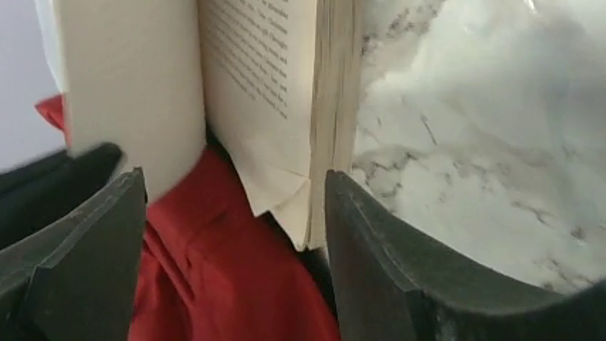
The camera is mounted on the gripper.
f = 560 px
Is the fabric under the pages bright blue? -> No, the fabric is red.
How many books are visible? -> One
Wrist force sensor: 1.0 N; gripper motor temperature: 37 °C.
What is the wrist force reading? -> The wrist force reading is 1.0 N.
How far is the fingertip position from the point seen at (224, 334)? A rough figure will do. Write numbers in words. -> fourteen centimetres
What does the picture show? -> An open book with printed pages lies by red fabric and a marbled grey-white surface, with dark gripper fingers in the foreground.
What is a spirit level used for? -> A spirit level is used to check whether a surface is perfectly horizontal or vertical.
